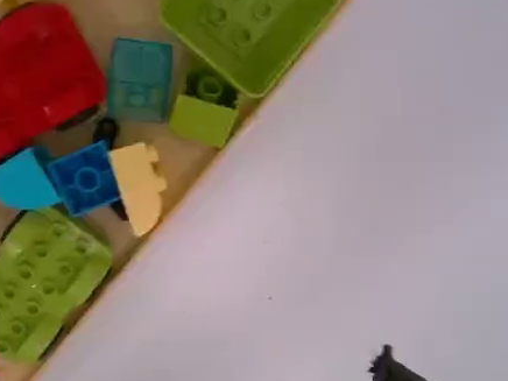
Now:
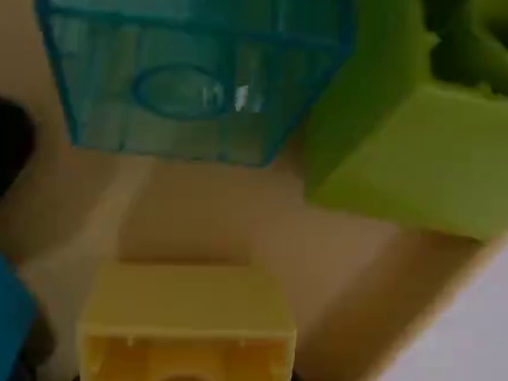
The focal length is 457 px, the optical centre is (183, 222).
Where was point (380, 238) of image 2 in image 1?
[207, 148]
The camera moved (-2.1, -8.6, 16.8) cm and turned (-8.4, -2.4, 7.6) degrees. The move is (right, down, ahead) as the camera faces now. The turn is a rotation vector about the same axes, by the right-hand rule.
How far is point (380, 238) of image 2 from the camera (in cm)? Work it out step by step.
Match in image 1: (207, 148)
Lens distortion: small
Corrected for the turn = (207, 148) rotated by (8.4, 2.4, -7.6) degrees = (212, 73)
Disparity in x = 212 − 380 = -168 px
Pixels from centre = 212 − 183 = 29 px
Depth = (focal length × move right − pixels from centre × move ahead) / disparity = (457 × (-2.1) − 29 × 16.8) / (-168) = (-959.7 − 487.2) / (-168) = -1446.9 / (-168) = 8.6 cm
